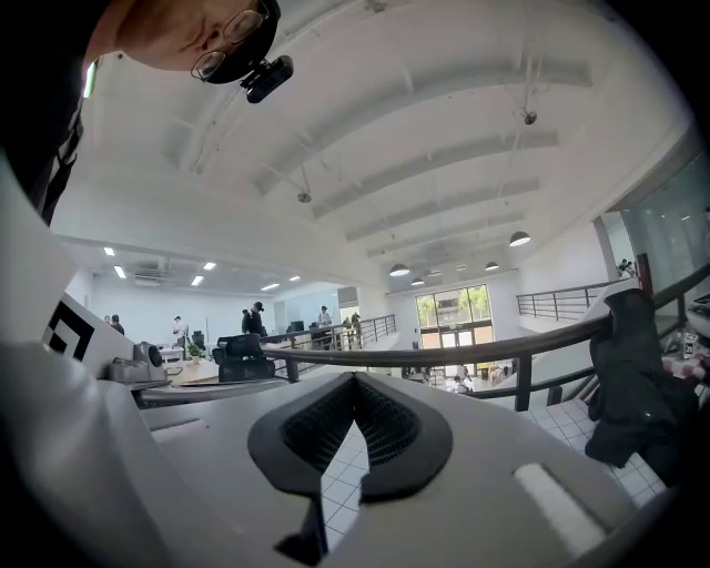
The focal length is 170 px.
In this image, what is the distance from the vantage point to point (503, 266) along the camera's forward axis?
4.57m

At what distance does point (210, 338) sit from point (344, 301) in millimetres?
5159

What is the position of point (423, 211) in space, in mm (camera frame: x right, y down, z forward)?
(1737, -1932, 3827)

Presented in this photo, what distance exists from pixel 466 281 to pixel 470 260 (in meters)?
0.77

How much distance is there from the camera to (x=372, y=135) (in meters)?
2.00

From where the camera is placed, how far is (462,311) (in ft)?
17.47

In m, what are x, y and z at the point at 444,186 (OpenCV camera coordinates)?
(1.974, -2.218, 3.088)

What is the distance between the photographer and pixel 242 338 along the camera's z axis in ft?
3.78

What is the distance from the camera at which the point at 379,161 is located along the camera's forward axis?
2529 mm

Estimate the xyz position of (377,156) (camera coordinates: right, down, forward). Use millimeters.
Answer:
(403, -2242, 2423)

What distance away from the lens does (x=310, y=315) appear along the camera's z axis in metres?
5.63

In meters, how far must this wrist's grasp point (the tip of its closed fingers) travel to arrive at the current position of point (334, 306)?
5.46

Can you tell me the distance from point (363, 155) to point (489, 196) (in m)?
3.10

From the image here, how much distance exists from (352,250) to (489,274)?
4.76m

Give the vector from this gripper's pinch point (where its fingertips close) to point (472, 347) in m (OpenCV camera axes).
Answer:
(0.505, 0.200, 0.495)

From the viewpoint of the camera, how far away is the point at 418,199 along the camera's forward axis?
11.551 feet

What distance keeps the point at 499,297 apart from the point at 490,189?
3537 mm

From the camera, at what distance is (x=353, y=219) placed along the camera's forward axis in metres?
4.16

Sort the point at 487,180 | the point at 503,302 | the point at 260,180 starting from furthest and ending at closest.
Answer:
the point at 503,302 > the point at 487,180 > the point at 260,180

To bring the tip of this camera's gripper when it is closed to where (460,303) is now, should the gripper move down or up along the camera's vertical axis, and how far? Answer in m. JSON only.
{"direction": "down", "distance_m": 0.493}

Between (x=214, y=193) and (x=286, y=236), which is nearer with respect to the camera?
(x=214, y=193)

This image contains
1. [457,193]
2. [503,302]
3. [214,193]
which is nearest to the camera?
[214,193]

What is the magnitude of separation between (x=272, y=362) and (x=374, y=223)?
426.9 centimetres

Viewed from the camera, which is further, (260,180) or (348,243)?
(348,243)

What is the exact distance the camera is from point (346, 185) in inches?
119.02

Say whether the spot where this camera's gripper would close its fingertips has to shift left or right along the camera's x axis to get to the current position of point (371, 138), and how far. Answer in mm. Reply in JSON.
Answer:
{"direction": "right", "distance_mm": 264}

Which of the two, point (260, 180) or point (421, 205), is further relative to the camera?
point (421, 205)
